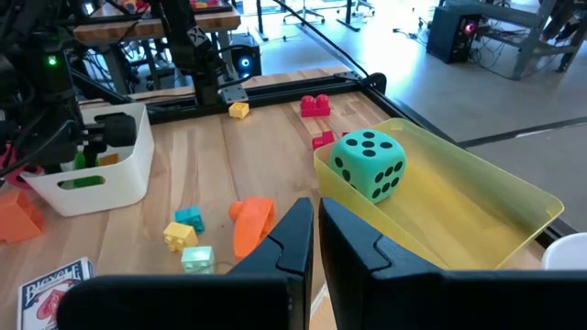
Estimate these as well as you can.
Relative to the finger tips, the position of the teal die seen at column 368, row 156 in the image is higher.
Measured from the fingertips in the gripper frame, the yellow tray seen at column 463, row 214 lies 9.0 inches right, 6.2 inches down and 10.6 inches forward.
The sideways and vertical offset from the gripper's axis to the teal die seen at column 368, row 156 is 3.5 inches right and 2.9 inches down.
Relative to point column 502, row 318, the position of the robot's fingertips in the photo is higher.
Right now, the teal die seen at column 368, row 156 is 11.6 inches from the gripper tips.
